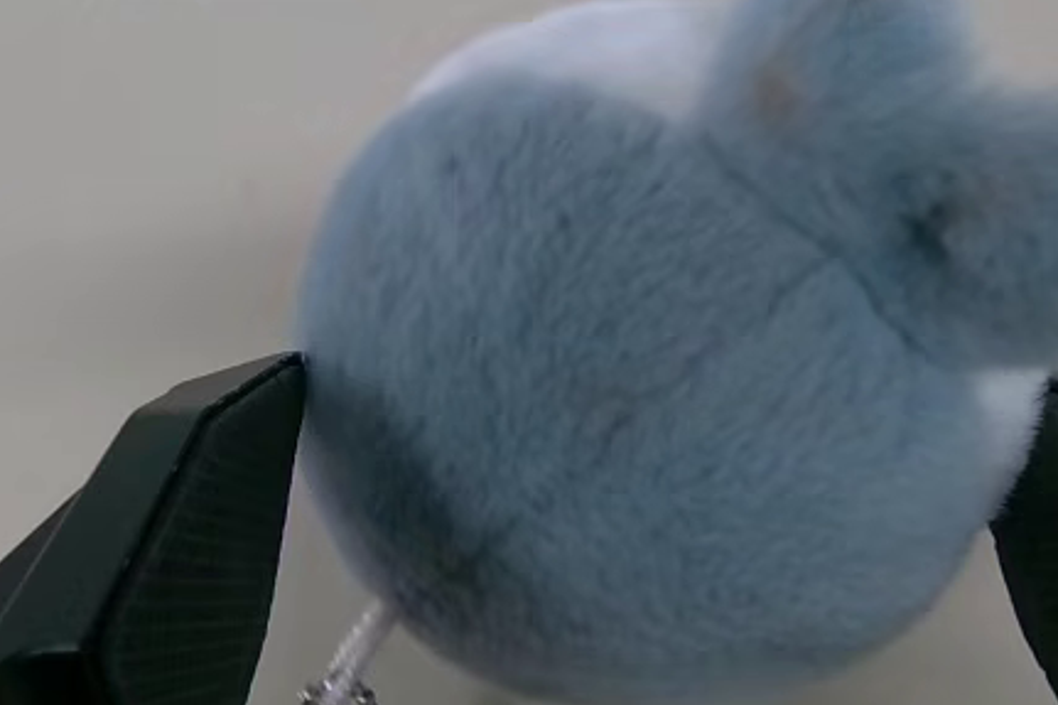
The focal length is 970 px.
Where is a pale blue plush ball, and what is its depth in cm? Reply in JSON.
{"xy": [703, 369], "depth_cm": 7.7}
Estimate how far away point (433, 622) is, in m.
0.090
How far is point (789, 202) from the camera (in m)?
0.076
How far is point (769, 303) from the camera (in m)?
0.076
